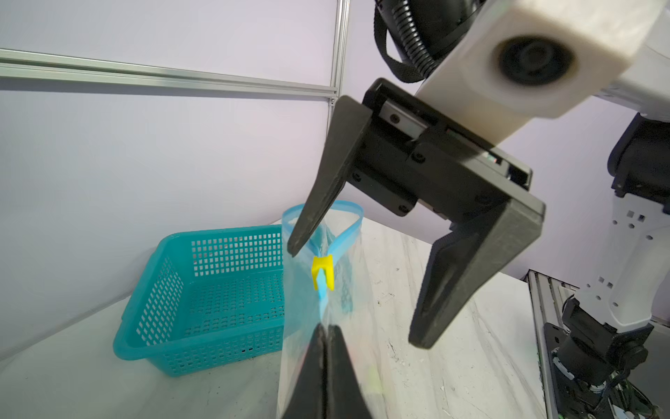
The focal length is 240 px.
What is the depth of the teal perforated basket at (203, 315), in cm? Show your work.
Actual size: about 24.7 cm
Opposite edges: (192, 232), (203, 369)
Size in the image = sqrt((203 - 192)^2 + (369 - 232)^2) = 137 px
Depth = focal length * actual size / size in the image = 240 * 24.7 / 137 = 43.3 cm
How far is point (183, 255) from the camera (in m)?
0.493
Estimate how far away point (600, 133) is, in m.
0.542
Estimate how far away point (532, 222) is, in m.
0.110
